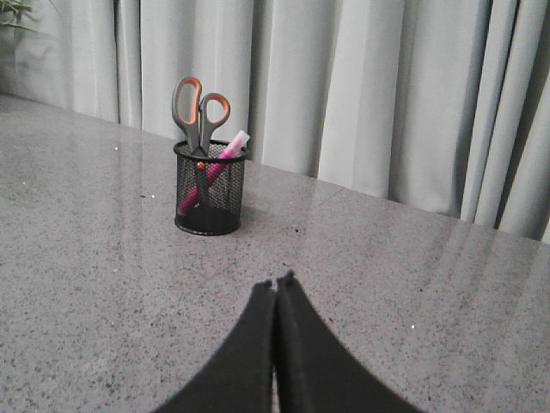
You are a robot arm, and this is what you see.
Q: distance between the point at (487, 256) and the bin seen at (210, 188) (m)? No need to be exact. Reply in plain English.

The actual distance between the point at (487, 256) and the bin seen at (210, 188) is close to 0.36 m.

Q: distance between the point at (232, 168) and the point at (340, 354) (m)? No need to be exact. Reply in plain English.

The actual distance between the point at (232, 168) and the point at (340, 354) is close to 0.42 m.

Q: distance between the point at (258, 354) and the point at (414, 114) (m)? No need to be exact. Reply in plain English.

The actual distance between the point at (258, 354) and the point at (414, 114) is close to 0.66 m.

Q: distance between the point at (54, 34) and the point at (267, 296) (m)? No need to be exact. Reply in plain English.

The actual distance between the point at (54, 34) and the point at (267, 296) is close to 1.13 m.

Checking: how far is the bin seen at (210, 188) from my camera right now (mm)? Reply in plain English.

The bin seen at (210, 188) lies at roughly 490 mm from the camera.

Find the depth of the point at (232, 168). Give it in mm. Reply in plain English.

Relative to the camera, the point at (232, 168) sits at a depth of 491 mm.

